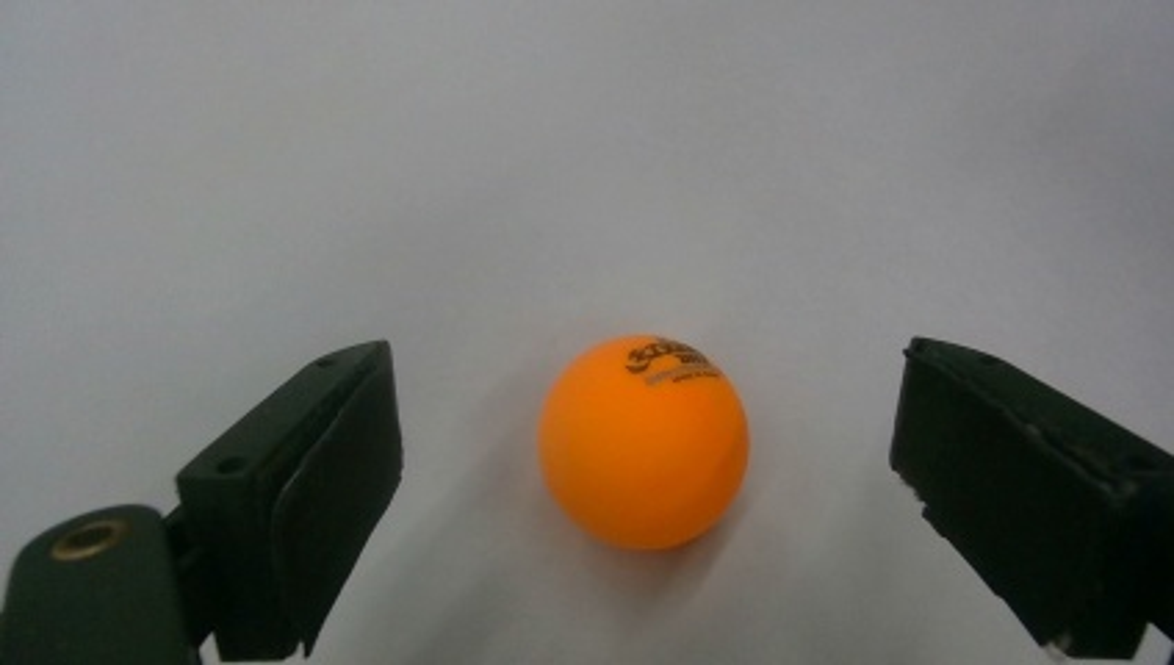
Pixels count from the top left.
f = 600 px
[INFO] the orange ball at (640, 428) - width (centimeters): 4
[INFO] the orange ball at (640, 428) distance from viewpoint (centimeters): 10
